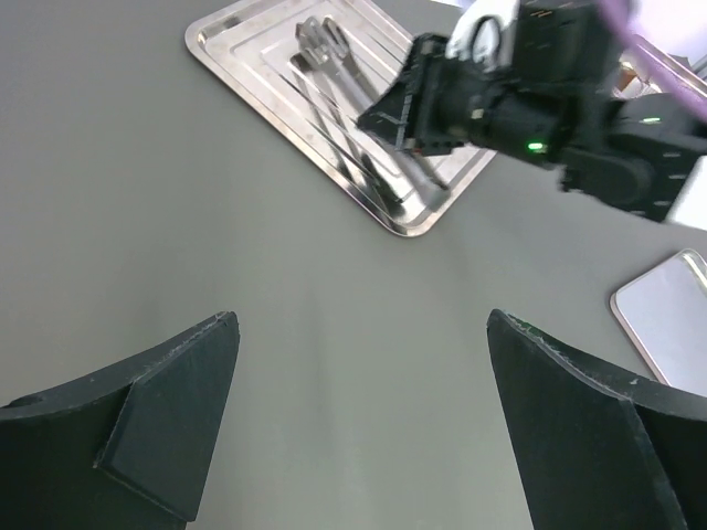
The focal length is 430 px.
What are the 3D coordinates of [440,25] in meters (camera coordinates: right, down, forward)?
(0.118, -0.348, 0.621)

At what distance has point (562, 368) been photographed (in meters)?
0.09

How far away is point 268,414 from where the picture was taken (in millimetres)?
353

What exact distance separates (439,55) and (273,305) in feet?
0.83

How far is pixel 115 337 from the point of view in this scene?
341 millimetres

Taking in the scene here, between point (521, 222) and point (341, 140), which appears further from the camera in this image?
point (521, 222)

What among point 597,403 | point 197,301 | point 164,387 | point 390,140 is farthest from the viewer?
point 390,140

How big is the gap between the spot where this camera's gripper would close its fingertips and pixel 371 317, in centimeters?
26.6

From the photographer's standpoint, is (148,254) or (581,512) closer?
(581,512)

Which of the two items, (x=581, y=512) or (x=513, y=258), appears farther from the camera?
(x=513, y=258)

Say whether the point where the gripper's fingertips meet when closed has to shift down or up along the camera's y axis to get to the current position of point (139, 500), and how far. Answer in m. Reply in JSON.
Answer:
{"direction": "down", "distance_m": 0.029}

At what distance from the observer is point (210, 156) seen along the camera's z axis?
42.8 cm

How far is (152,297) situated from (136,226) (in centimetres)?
6.8

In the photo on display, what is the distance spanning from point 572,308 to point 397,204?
0.23 metres

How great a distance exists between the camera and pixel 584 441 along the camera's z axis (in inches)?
3.19

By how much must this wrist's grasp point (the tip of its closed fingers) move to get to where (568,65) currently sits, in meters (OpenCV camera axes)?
(0.132, -0.146, 0.122)

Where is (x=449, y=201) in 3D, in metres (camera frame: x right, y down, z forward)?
(0.102, -0.073, 0.489)

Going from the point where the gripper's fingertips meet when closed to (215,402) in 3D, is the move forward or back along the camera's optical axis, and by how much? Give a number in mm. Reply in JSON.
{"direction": "back", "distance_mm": 21}

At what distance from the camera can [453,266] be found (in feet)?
1.52

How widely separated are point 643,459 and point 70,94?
0.51 meters

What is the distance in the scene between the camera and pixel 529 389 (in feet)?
0.36

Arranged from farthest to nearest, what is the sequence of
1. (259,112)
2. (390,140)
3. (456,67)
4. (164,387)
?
(259,112), (390,140), (456,67), (164,387)

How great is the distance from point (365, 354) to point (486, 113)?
9.08 inches

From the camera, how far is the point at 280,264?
40.6 cm

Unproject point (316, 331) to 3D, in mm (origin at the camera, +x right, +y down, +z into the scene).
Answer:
(-39, 60, 392)

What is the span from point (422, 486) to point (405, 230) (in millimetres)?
244

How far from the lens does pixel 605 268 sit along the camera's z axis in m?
0.53
